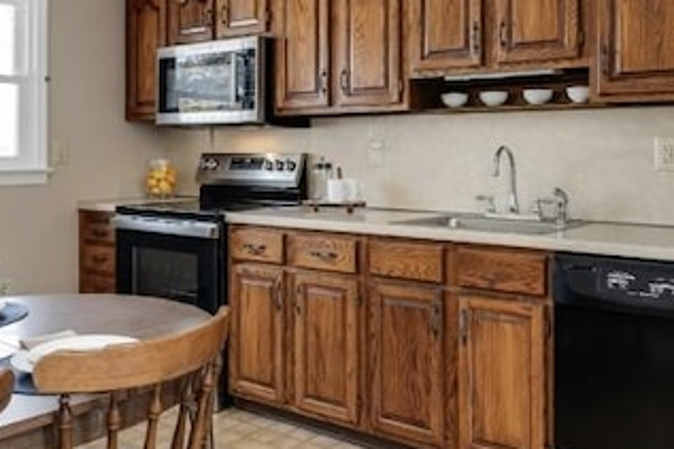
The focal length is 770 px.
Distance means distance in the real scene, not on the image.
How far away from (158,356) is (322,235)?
1.88m

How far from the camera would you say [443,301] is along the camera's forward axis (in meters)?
2.93

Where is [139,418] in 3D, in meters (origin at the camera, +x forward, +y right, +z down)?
(1.56, -0.40, 0.39)

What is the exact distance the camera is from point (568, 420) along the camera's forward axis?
8.66 feet

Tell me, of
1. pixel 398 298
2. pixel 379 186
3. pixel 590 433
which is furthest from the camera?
pixel 379 186

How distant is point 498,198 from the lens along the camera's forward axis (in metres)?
3.48

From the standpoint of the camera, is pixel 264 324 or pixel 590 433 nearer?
pixel 590 433

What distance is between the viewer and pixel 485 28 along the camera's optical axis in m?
3.14

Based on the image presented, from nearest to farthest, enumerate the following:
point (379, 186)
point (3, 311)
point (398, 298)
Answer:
point (3, 311), point (398, 298), point (379, 186)

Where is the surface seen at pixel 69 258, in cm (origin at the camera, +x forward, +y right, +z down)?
(445, -155, 20)

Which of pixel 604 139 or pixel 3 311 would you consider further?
pixel 604 139

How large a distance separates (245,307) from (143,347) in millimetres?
2157

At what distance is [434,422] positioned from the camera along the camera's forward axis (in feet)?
9.76

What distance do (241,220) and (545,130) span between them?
55.5 inches

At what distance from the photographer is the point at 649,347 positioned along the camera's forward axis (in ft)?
8.03

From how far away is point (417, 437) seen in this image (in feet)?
9.94

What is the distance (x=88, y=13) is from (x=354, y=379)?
8.95 feet

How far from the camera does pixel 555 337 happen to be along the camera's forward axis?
2.65m

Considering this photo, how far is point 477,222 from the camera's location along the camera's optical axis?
3.27 meters

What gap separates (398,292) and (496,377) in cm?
51

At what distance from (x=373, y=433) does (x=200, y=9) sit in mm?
2477

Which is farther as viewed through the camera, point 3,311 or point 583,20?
point 583,20

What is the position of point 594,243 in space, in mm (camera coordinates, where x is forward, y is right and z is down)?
(2532, 832, 61)
